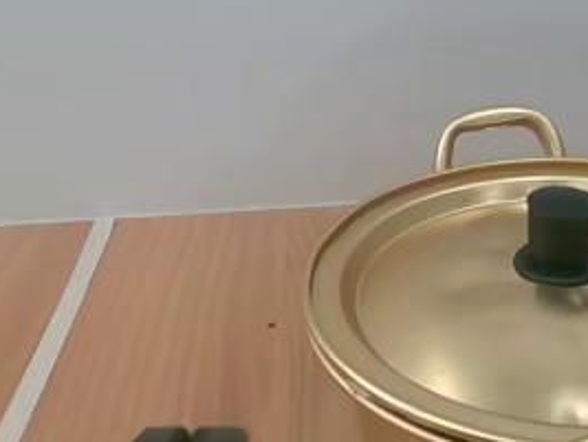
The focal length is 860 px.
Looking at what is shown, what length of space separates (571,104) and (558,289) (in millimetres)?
228

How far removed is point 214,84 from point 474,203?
18.4cm

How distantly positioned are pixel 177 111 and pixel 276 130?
0.056m

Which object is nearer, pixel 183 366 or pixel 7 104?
pixel 183 366

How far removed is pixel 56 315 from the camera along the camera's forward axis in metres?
0.424

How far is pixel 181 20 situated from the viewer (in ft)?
1.485

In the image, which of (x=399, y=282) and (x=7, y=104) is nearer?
(x=399, y=282)

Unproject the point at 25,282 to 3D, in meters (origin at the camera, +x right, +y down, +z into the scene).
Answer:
(-0.143, 0.033, 0.454)

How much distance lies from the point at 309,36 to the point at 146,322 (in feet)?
0.563

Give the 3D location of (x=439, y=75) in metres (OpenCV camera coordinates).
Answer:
(0.077, -0.077, 0.462)

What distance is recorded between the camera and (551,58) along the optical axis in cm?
45.5

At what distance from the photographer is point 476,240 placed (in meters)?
0.304

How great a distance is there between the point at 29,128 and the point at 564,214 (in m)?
0.326

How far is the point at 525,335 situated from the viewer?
0.830 feet

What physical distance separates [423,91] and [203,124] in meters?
0.122

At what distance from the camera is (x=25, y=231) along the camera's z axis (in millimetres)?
508

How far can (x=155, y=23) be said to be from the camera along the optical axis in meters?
0.454

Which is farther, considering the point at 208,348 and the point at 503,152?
the point at 503,152

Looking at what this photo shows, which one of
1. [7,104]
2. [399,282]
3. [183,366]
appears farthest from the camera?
[7,104]

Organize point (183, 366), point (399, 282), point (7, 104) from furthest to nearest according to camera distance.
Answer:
point (7, 104) > point (183, 366) > point (399, 282)

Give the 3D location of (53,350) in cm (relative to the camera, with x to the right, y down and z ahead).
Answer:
(-11.2, 6.1, 39.6)

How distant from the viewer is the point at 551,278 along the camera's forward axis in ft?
0.879

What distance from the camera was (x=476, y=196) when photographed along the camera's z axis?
342mm
